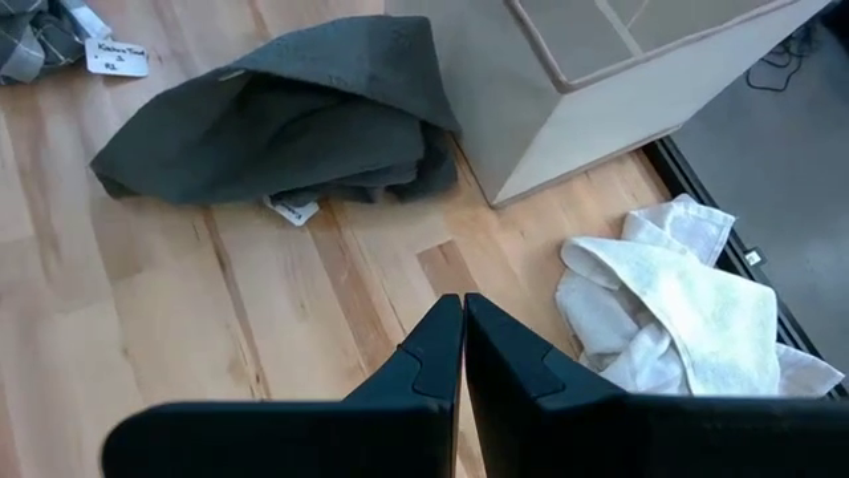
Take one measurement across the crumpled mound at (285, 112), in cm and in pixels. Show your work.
True size ≈ 26.7 cm
Edges: (128, 120), (449, 105)
Size in the image = √((449 − 128)² + (120 − 105)²) = 321 px
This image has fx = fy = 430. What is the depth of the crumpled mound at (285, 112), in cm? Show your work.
Depth = focal length × true size ÷ size in the image = 430 × 26.7 ÷ 321 = 35.8 cm
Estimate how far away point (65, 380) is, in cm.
34.7
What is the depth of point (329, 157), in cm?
38.1
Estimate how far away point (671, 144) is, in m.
0.515
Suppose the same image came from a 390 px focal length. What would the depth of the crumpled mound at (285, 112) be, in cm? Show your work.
Depth = focal length × true size ÷ size in the image = 390 × 26.7 ÷ 321 = 32.4 cm
